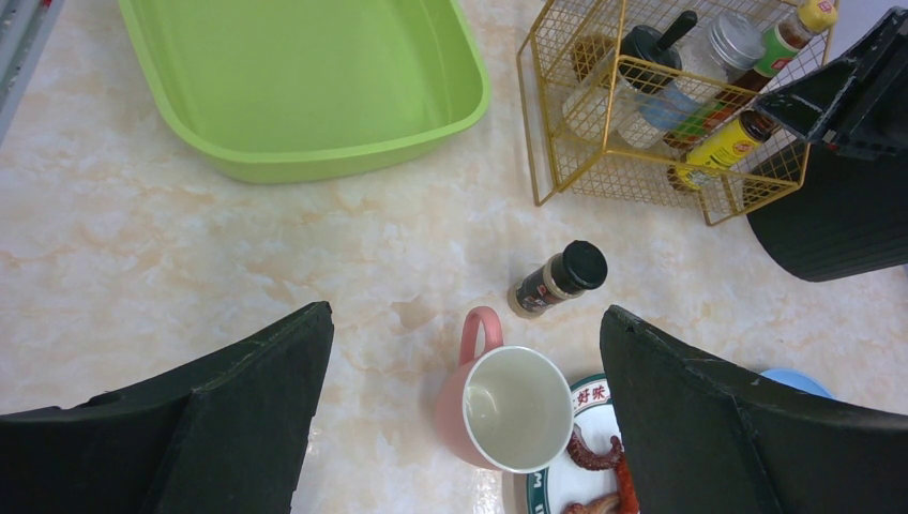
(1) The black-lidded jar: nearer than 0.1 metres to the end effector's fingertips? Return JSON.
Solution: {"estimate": false}
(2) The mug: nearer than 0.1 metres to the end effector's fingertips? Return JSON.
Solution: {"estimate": false}
